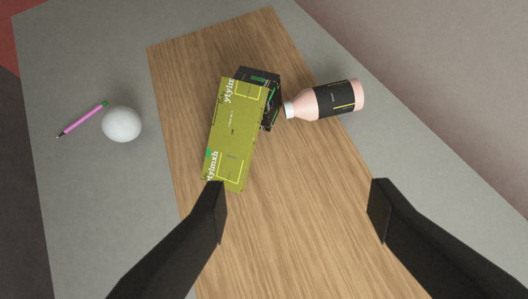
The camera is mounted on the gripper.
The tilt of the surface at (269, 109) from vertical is 0 degrees.
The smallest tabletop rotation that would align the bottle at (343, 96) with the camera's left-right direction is 11 degrees.
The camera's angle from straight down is 26 degrees.
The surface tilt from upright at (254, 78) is 90 degrees.
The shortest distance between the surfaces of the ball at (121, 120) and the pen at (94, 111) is 7.2 cm.
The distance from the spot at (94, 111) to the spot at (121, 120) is 13.8 cm.
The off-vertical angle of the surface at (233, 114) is 55 degrees.
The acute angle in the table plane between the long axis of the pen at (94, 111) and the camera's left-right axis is 44 degrees.
